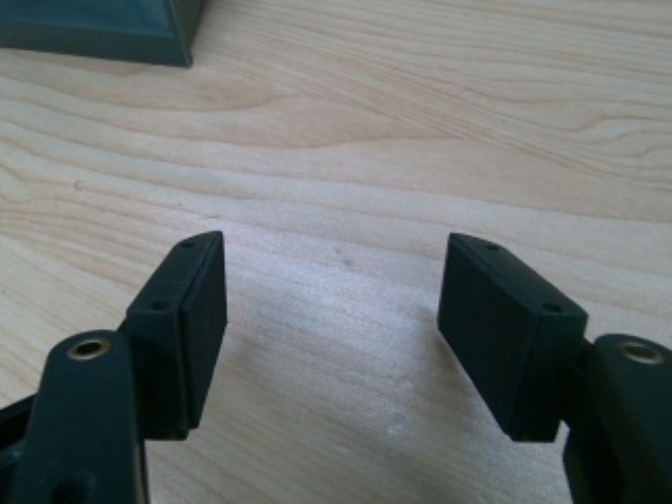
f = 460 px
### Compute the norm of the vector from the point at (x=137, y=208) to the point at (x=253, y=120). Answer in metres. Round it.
0.05 m

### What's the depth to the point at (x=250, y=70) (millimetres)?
Close to 162 mm.

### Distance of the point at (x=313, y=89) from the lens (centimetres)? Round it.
It's roughly 16 cm from the lens.

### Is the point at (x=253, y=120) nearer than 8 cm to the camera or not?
No.

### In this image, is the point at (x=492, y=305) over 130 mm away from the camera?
No.

